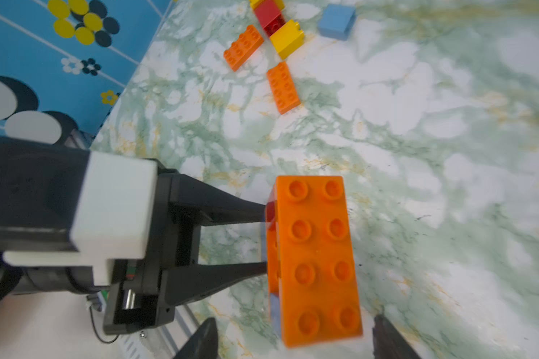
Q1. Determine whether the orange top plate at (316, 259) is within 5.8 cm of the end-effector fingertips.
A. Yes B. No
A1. A

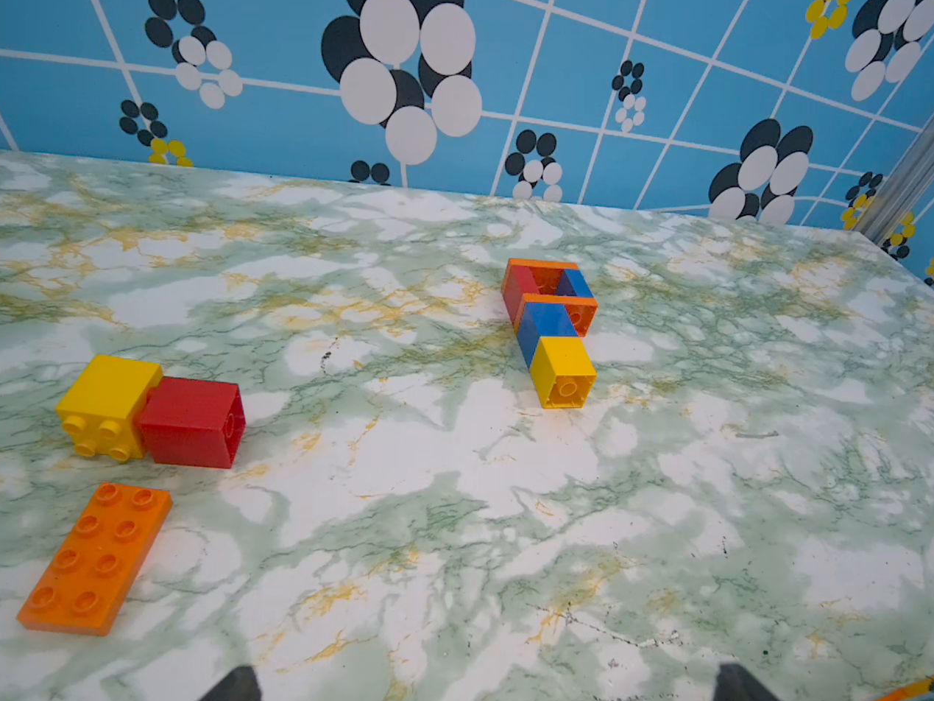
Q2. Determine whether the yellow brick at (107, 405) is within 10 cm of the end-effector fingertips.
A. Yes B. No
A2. B

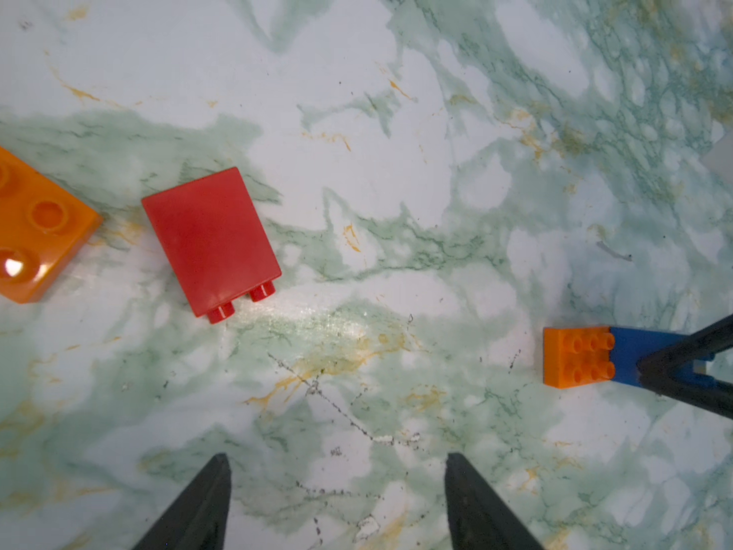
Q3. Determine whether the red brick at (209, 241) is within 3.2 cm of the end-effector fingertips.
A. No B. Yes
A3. A

